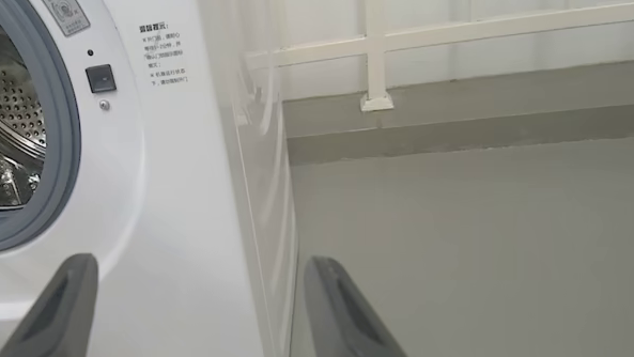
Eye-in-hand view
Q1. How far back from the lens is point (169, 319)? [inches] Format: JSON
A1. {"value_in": 20}

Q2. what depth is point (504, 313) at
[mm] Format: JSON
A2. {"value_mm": 811}

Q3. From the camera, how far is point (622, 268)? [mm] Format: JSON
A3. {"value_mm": 884}

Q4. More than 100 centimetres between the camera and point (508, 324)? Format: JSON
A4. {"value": false}

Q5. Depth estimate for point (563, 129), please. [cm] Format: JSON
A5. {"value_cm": 126}

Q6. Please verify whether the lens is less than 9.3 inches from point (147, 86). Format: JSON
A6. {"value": false}

